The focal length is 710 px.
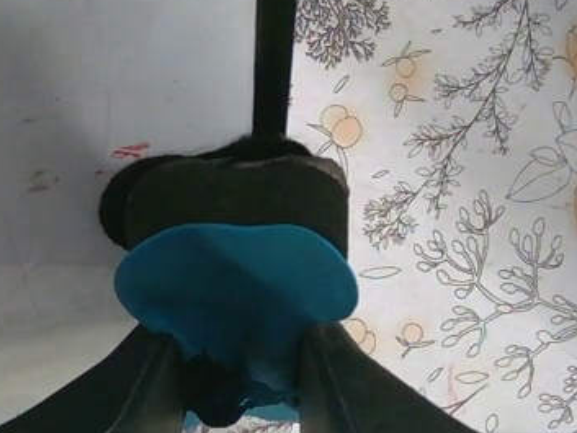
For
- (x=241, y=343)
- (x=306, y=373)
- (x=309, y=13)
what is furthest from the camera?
(x=309, y=13)

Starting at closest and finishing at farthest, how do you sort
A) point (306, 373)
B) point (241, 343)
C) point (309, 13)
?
1. point (306, 373)
2. point (241, 343)
3. point (309, 13)

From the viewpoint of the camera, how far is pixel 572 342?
24.4 centimetres

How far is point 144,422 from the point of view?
80 mm

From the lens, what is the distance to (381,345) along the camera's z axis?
9.05 inches

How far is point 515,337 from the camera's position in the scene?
0.24 metres

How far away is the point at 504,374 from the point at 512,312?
0.069ft

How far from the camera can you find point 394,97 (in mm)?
235

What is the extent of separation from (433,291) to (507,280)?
0.03 meters

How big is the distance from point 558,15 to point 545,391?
129 mm

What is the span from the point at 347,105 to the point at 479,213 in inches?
2.27

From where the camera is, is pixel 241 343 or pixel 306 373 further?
pixel 241 343

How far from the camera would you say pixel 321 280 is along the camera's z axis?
0.11m

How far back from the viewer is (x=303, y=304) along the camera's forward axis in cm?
11.6

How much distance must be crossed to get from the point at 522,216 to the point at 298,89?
8.8cm

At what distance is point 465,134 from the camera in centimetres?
23.9

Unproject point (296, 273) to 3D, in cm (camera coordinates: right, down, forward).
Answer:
(0.1, 0.9, 11.1)

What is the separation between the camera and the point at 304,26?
229 mm

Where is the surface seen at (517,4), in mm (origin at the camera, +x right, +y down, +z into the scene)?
(78, -73, 245)

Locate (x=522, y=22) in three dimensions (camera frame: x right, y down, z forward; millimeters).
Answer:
(80, -67, 245)

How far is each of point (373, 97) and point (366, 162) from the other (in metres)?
0.02

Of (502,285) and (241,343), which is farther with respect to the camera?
(502,285)
